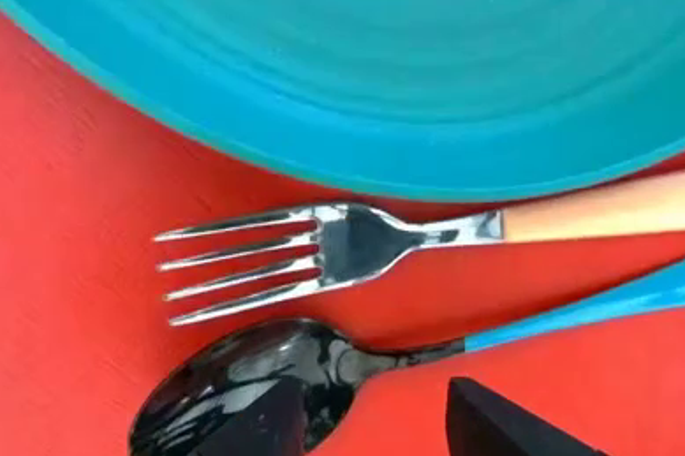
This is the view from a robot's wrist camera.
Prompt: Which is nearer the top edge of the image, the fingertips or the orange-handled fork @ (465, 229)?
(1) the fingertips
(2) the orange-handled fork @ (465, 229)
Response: 2

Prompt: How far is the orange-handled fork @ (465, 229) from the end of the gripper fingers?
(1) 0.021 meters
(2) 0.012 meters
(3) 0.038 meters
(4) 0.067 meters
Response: 4

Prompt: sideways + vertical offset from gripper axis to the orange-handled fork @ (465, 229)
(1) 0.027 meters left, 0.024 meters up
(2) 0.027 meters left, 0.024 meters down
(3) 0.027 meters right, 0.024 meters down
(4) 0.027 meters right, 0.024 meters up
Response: 4

